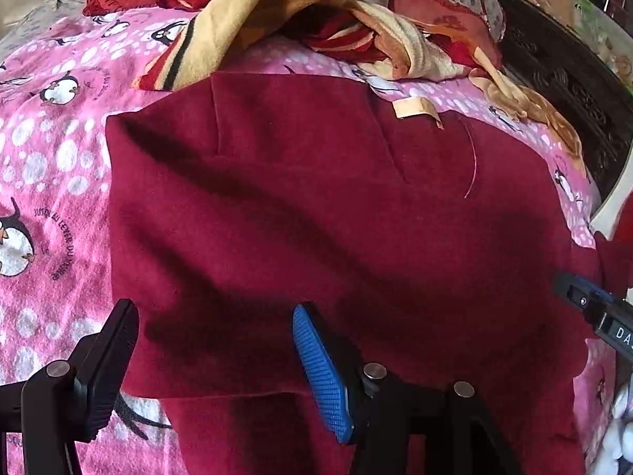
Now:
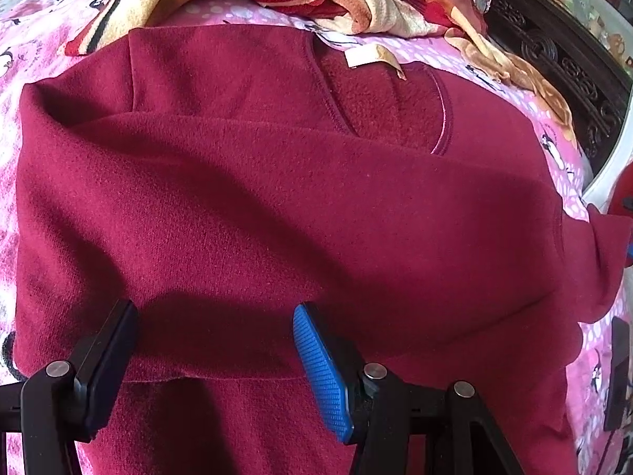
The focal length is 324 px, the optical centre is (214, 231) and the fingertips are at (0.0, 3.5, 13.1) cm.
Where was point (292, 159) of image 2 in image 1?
[360, 205]
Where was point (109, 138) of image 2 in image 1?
[204, 180]
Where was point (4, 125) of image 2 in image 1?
[79, 154]
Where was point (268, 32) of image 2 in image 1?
[332, 84]
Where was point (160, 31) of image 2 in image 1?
[240, 77]
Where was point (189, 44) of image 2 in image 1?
[266, 93]
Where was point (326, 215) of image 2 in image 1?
[384, 254]
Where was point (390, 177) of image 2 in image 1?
[434, 219]
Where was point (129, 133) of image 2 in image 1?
[222, 176]
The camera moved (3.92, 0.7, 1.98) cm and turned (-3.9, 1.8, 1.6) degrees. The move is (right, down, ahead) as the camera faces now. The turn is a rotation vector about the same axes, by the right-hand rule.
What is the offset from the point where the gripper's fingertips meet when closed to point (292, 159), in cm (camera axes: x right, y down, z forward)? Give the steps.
Match in image 1: (360, 205)
Lens distortion: too large to triangulate
Depth ≈ 15.4 cm
Right of the camera ≈ 3.9 cm
Down from the camera ≈ -3.5 cm
From the fingertips = (right, down, depth) - fingertips = (3.9, -3.5, 15.4) - (0.0, 3.5, 13.1) = (3.9, -7.0, 2.3) cm
Is that point where the fingertips would close? no
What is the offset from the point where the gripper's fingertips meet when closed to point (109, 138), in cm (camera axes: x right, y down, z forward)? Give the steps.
Match in image 1: (204, 180)
Lens distortion: too large to triangulate
Depth ≈ 14.9 cm
Right of the camera ≈ -5.1 cm
Down from the camera ≈ -4.5 cm
From the fingertips = (right, down, depth) - fingertips = (-5.1, -4.5, 14.9) - (0.0, 3.5, 13.1) = (-5.1, -8.0, 1.8) cm
Is that point where the fingertips would close? no
